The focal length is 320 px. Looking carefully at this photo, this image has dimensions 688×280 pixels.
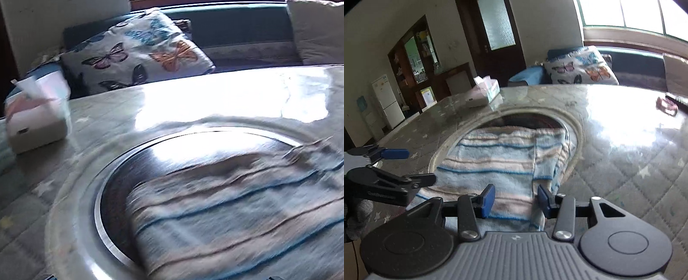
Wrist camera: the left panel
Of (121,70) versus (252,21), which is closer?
(121,70)

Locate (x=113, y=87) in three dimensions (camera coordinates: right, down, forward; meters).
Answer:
(-0.262, -0.247, 1.422)

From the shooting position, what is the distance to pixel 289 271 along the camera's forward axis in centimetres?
17.1

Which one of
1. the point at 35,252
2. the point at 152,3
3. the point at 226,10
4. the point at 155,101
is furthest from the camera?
the point at 152,3

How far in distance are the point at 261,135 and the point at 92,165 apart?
0.201 m

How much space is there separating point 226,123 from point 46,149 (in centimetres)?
23.8

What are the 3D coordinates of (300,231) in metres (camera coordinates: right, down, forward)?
(0.088, 0.059, 0.196)

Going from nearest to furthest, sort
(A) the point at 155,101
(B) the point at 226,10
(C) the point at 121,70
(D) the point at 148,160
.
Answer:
1. (D) the point at 148,160
2. (A) the point at 155,101
3. (C) the point at 121,70
4. (B) the point at 226,10

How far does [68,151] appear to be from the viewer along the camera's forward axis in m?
0.386

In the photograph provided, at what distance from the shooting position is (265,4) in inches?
72.66

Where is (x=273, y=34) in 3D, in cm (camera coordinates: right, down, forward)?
(63.2, -68.7, 185.6)

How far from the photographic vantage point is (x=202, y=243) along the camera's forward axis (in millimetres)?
203

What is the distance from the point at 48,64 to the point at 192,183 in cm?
150.8

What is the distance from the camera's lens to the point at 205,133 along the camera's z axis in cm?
38.8

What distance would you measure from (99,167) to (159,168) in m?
0.069

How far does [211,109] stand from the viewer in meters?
0.447

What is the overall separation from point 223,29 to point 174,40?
0.414 m

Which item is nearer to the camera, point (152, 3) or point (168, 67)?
point (168, 67)

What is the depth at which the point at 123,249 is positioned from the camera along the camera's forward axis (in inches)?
9.22

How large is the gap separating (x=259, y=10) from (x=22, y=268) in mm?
1938

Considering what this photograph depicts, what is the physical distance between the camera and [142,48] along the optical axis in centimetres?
151.5

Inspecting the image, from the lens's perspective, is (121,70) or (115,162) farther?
(121,70)

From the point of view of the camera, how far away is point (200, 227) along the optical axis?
0.712 ft
